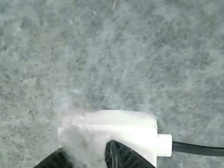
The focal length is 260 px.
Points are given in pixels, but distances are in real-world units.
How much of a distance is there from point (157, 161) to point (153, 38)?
0.218 ft

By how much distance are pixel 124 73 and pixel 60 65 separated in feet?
0.105

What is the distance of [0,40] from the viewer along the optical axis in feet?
0.420

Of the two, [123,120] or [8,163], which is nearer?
[123,120]

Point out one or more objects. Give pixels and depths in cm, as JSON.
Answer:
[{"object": "carpet", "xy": [198, 33], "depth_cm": 11.0}, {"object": "outlet socket", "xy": [119, 132], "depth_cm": 12.6}]

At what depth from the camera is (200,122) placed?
125 millimetres

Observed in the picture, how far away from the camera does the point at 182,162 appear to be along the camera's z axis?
13.5 centimetres

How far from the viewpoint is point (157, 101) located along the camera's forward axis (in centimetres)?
12.5

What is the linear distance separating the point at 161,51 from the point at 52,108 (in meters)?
0.065

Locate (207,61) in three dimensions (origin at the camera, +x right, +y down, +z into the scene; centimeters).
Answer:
(4.2, -1.0, 11.4)

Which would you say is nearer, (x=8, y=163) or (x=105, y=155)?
(x=105, y=155)

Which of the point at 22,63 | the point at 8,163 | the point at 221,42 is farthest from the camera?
the point at 8,163

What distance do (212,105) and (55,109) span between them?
0.080m

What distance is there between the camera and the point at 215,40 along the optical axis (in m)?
0.110

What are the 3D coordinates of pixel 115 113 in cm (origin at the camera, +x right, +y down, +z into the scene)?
(0.2, 1.5, 13.1)

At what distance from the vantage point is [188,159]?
134mm

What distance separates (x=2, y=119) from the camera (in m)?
0.147

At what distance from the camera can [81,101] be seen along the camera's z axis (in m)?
0.133
